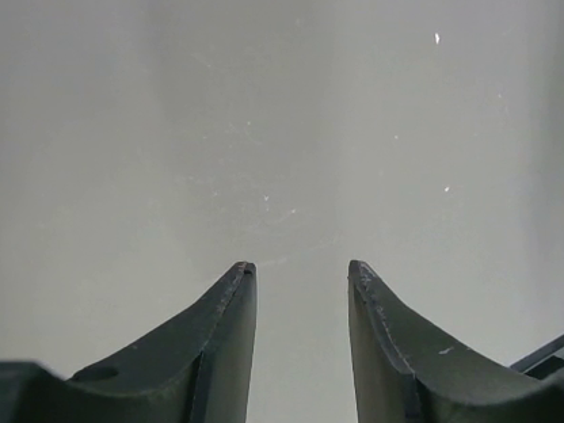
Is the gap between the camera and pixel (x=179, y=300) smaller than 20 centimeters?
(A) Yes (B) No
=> B
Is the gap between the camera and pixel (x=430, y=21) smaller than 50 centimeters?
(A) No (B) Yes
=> B
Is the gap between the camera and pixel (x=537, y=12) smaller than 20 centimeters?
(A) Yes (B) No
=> B
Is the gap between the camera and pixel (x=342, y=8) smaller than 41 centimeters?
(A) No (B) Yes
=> B
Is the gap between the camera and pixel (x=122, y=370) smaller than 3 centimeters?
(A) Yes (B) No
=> B
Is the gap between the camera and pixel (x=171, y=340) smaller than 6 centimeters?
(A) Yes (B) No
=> B
